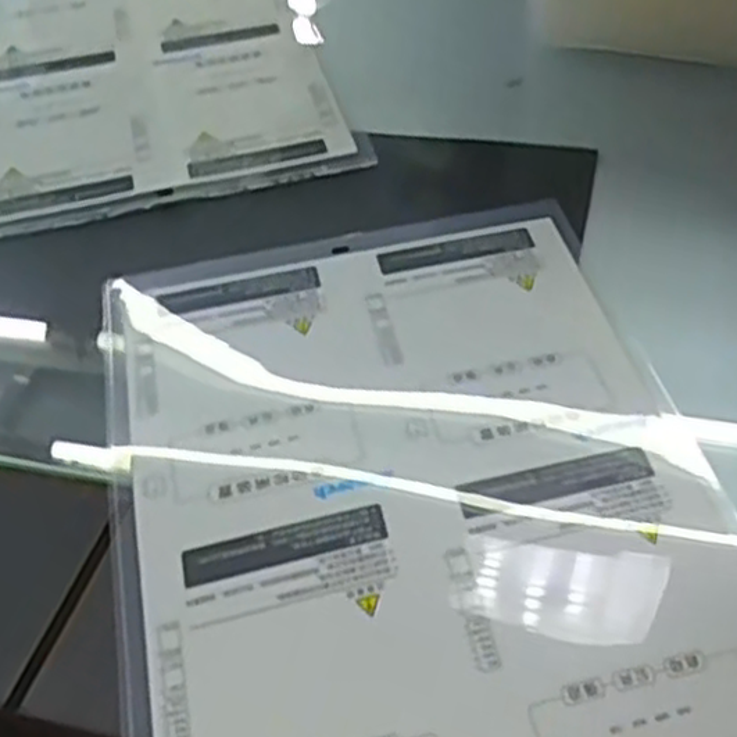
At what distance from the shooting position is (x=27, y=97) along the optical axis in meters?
0.772

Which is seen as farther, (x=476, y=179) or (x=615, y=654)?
(x=476, y=179)

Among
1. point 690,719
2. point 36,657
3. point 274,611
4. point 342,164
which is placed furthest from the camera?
point 36,657

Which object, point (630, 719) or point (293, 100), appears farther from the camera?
point (293, 100)

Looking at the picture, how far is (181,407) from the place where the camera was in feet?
1.729

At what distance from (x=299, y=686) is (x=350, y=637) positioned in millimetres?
30

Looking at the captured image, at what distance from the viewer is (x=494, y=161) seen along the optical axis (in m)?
0.692

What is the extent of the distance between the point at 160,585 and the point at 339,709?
0.107 metres

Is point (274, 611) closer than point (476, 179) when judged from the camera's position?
Yes

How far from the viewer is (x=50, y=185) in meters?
0.687

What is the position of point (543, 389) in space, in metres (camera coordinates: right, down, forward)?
(0.095, 0.011, 0.511)

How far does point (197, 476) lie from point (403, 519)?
0.108m

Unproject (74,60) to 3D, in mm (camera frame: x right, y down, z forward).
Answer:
(-248, -260, 811)

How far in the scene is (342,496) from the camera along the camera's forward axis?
467 mm

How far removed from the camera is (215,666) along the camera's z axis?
0.421 m

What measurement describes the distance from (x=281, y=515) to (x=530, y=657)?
13.8 cm

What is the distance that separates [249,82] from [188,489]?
0.398m

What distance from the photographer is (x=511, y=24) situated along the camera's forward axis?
699 mm

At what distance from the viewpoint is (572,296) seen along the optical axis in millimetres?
572

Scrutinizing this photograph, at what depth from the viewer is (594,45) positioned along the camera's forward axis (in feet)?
2.366

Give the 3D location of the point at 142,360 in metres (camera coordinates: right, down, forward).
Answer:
(-0.130, -0.005, 0.548)

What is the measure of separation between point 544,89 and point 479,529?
46.0cm

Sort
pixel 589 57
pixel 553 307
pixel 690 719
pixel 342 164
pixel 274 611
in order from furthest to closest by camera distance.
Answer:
pixel 589 57, pixel 342 164, pixel 553 307, pixel 274 611, pixel 690 719
